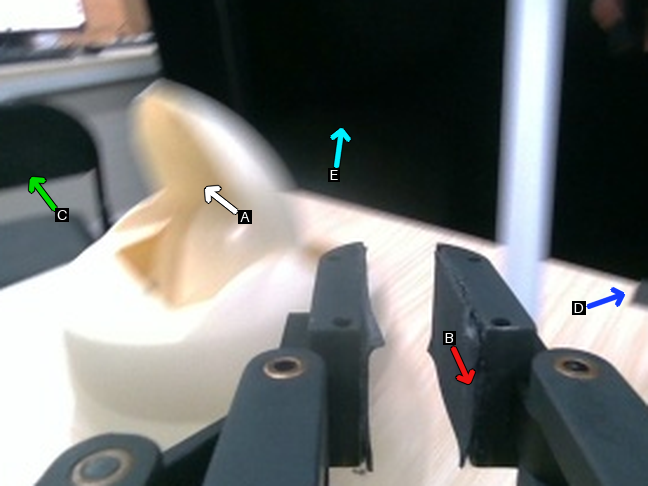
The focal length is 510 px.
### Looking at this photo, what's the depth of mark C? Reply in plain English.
The depth of mark C is 0.97 m.

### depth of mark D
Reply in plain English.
Mark D sits 0.46 m from the camera.

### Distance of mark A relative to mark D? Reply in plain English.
The direct distance between mark D and mark A works out to 0.41 m.

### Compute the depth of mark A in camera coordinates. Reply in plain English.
The distance from the camera to mark A comes out to 0.21 m.

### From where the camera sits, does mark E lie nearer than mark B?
no

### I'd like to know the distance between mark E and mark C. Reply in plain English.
Straight-line distance, mark E to mark C: 0.76 m.

